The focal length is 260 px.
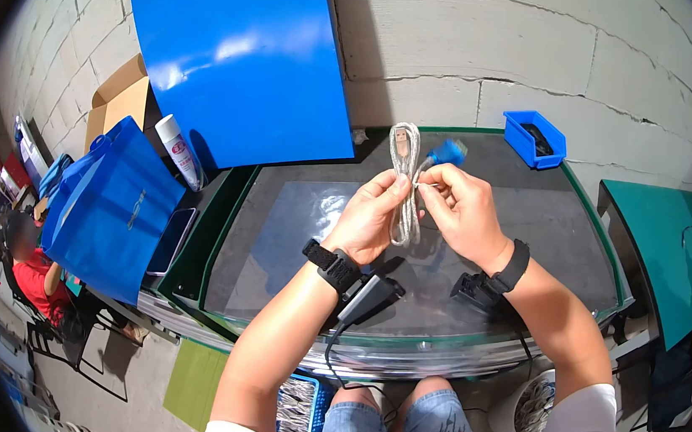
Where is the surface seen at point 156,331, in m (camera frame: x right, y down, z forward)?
(-1.274, 0.768, 1.244)

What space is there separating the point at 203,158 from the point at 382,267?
50.4cm

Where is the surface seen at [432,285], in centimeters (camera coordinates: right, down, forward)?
(11.2, 9.2, 31.7)

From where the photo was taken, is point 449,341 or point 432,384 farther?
point 432,384

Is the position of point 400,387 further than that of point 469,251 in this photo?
Yes

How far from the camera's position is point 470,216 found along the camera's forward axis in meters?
0.230

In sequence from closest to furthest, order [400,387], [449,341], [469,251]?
[469,251] < [449,341] < [400,387]

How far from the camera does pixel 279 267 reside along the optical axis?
38.0cm

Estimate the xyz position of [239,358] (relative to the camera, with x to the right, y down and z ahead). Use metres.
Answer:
(-0.124, 0.163, 0.245)

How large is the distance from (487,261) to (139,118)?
0.768 meters

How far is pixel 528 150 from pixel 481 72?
0.199 m

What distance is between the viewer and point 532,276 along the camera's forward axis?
21.9 cm

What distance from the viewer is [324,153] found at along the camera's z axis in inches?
19.38

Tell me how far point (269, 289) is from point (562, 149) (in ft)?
2.042

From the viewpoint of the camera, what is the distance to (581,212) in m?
0.335

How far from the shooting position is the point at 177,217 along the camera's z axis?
0.516 meters

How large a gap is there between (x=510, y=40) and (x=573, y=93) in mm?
224

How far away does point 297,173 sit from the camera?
0.536 m

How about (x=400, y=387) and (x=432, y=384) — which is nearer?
(x=432, y=384)

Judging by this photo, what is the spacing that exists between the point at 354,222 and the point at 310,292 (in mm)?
87

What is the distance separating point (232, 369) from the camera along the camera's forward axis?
24.2cm

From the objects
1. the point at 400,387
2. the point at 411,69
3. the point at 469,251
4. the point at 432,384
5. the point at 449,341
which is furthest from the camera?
the point at 400,387

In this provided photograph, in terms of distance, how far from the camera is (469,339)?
262mm
